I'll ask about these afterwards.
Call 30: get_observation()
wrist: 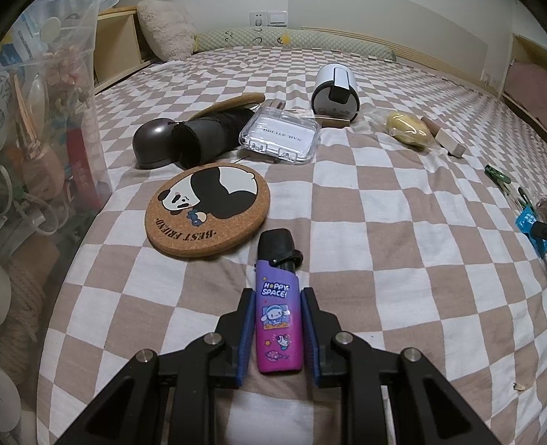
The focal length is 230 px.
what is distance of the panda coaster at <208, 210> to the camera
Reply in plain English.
The distance between the lens and the panda coaster at <208, 210> is 14.8 centimetres.
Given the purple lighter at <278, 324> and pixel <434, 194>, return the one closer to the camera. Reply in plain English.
Between the purple lighter at <278, 324> and pixel <434, 194>, the one closer to the camera is the purple lighter at <278, 324>.
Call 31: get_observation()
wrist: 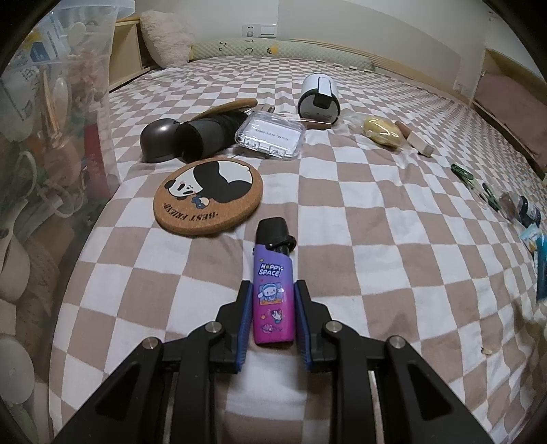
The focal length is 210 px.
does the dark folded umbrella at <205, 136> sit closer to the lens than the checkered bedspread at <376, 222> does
no
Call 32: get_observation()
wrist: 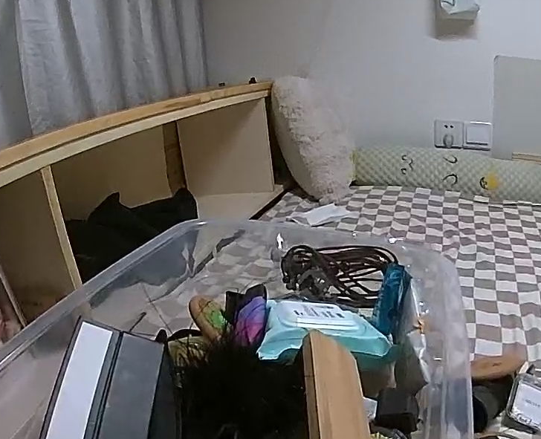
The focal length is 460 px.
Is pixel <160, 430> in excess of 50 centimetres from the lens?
no
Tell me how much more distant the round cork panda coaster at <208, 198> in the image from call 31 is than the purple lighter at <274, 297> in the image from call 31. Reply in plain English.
Along the viewing axis, the round cork panda coaster at <208, 198> in the image from call 31 lies beyond the purple lighter at <274, 297> in the image from call 31 by 4.7 centimetres.
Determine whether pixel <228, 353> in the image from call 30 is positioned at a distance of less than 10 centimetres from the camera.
yes
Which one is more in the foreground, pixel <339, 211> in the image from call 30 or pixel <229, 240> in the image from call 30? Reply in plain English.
Of pixel <339, 211> in the image from call 30 and pixel <229, 240> in the image from call 30, nearest the camera position is pixel <229, 240> in the image from call 30.
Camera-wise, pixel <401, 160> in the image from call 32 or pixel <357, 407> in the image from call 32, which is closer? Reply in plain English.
Of the two, pixel <401, 160> in the image from call 32 and pixel <357, 407> in the image from call 32, the one nearest the camera is pixel <357, 407> in the image from call 32.
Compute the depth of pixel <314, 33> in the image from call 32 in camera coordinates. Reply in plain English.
Pixel <314, 33> in the image from call 32 appears at a camera distance of 134.7 centimetres.
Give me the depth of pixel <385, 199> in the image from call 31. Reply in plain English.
Pixel <385, 199> in the image from call 31 sits 17.4 centimetres from the camera.
